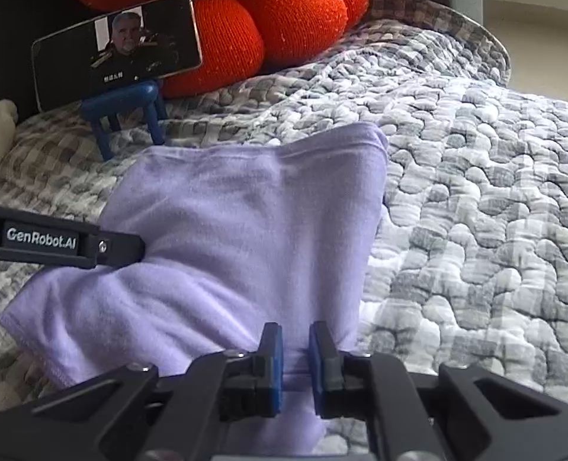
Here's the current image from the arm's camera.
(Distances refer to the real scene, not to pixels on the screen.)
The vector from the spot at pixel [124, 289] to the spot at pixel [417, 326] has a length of 13.3 centimeters.
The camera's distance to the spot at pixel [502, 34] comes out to 153.1 centimeters.
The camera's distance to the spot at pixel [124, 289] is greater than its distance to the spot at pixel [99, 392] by 11.8 centimeters.
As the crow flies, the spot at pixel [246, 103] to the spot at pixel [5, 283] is 26.7 centimeters.
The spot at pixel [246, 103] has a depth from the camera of 40.6 centimeters.
